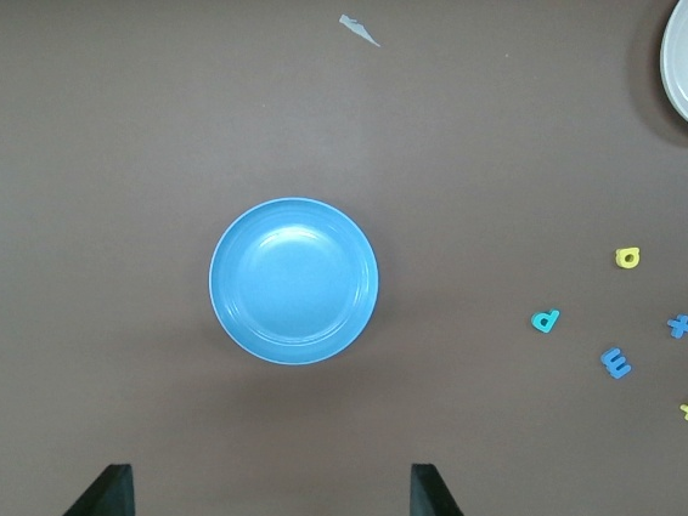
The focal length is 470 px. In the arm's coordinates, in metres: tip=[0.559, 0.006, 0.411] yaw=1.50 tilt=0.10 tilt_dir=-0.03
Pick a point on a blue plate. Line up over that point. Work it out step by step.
Blue plate: at (294, 266)
Going straight down, the gripper lands at: (292, 284)
Gap right in the image ≈ 0.003 m
Gap up in the image ≈ 0.021 m
Image right, in the arm's axes = (cos(yaw), sin(yaw)) = (cos(1.50), sin(1.50)) = (0.071, 0.997)
Image up, in the arm's axes = (-sin(yaw), cos(yaw)) = (-0.997, 0.071)
Move = gap right · image right + gap up · image up = 0.003 · (0.071, 0.997) + 0.021 · (-0.997, 0.071) = (-0.021, 0.004) m
Goal = tip + move = (0.559, 0.006) + (-0.021, 0.004) = (0.538, 0.010) m
Distance to move = √((-0.021)² + 0.004²) = 0.021 m
Lined up already (within 0.02 m)? 0.021 ≥ 0.02, so no
